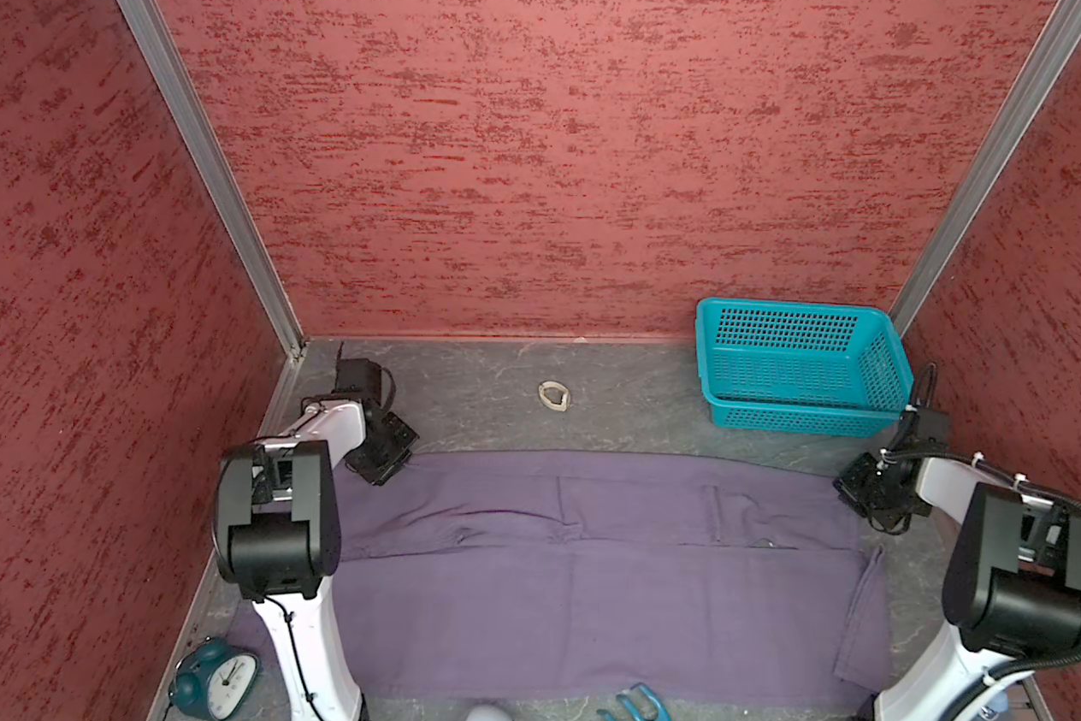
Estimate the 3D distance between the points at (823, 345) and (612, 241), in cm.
46.9
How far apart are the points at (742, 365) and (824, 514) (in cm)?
33.9
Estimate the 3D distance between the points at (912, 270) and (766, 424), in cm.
38.4
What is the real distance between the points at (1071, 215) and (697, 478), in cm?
62.6
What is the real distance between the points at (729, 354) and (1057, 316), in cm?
51.1
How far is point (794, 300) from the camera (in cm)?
120.1
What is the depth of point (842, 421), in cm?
114.2
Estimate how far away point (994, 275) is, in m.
0.978
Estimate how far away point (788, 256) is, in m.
1.112
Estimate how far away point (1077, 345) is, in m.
0.818
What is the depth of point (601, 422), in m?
1.118
